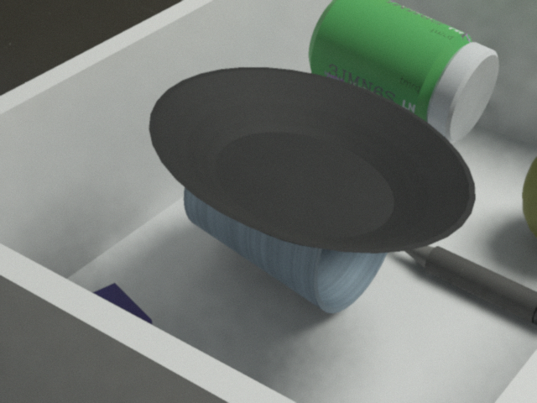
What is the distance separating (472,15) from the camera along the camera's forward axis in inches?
26.76

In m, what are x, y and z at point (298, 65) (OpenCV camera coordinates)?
(0.020, -0.091, 0.707)

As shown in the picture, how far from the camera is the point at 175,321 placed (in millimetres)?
557

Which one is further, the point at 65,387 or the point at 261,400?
the point at 65,387

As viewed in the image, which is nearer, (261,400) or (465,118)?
(261,400)

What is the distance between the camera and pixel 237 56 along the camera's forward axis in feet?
2.118

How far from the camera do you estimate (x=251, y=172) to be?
19.38 inches

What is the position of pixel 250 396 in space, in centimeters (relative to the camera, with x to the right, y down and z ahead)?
(-0.6, 6.5, 35.2)

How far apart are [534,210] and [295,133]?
0.143 m

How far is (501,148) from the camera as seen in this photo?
2.279 ft

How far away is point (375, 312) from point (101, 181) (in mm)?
165

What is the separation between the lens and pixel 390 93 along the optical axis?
583 mm

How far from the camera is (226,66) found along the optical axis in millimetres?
641

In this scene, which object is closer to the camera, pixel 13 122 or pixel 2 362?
pixel 2 362

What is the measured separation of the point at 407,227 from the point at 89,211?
19.4 centimetres

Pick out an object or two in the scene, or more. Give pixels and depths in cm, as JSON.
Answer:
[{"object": "plate", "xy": [312, 159], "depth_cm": 51.4}]

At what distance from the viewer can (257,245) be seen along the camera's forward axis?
54.3 centimetres

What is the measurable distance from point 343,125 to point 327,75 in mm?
77
